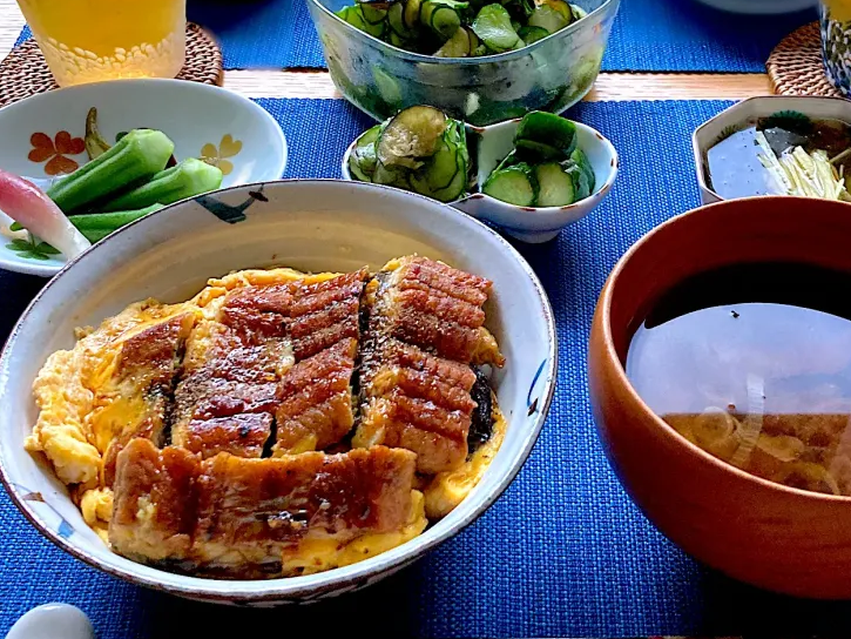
How far from the small white dish with green vegetable @ (67, 146) is the grilled eel fillet @ (262, 509)?
A: 0.221 meters B: 0.743 meters C: 0.405 meters
=> A: 0.221 meters
How far from the braised dish in white bowl @ (276, 392) is the glass salad bowl @ (474, 75)?
A: 0.170 meters B: 0.064 meters C: 0.277 meters D: 0.105 meters
=> A: 0.170 meters
What would the grilled eel fillet @ (262, 509) measure tip to tip?
A: 0.166 meters B: 0.083 meters
=> B: 0.083 meters
Tell me: the small white dish with green vegetable @ (67, 146) or the braised dish in white bowl @ (276, 392), which is nearer the camera?
A: the braised dish in white bowl B: the small white dish with green vegetable
=> A: the braised dish in white bowl
Which is closer to where the photo was taken from, the glass salad bowl @ (474, 75) or the grilled eel fillet @ (262, 509)?
A: the grilled eel fillet B: the glass salad bowl
=> A: the grilled eel fillet
